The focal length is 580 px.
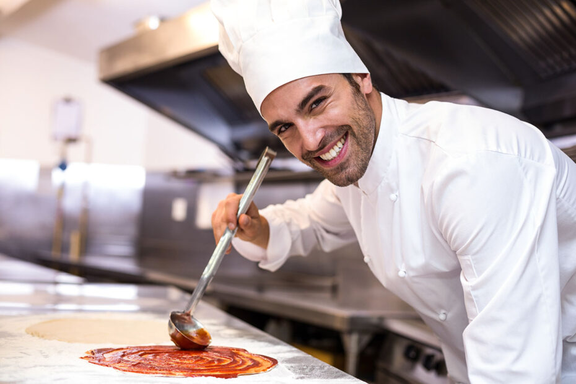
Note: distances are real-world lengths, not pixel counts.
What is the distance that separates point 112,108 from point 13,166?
920 millimetres

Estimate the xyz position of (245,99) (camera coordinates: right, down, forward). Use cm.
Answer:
(-23, -49, 306)

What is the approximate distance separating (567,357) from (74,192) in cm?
432

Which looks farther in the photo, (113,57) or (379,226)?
(113,57)

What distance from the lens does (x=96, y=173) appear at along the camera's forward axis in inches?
190

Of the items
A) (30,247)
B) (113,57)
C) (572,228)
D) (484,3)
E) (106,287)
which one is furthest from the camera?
(30,247)

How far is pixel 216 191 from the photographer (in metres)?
4.02

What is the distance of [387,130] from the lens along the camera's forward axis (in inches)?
48.3

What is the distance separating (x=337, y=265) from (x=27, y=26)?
3102 millimetres

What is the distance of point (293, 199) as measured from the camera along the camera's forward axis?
3.27 m

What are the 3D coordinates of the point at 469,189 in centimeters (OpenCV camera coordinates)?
(30, 0, 96)

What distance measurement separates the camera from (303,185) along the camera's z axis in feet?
10.5

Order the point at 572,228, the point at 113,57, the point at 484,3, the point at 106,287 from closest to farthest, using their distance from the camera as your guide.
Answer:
the point at 572,228 < the point at 484,3 < the point at 106,287 < the point at 113,57

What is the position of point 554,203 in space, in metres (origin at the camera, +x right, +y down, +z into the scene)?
(0.44, 0.02, 0.96)

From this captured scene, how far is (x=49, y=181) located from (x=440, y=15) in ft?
12.9

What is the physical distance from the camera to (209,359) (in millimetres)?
1054

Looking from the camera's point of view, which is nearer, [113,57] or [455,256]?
[455,256]

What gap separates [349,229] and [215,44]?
2.89ft

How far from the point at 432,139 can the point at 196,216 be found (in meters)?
3.28

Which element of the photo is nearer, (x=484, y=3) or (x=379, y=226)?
(x=379, y=226)

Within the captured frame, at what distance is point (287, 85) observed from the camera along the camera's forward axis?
114 centimetres

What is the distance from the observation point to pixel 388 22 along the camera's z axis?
68.6 inches

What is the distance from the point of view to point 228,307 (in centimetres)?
270
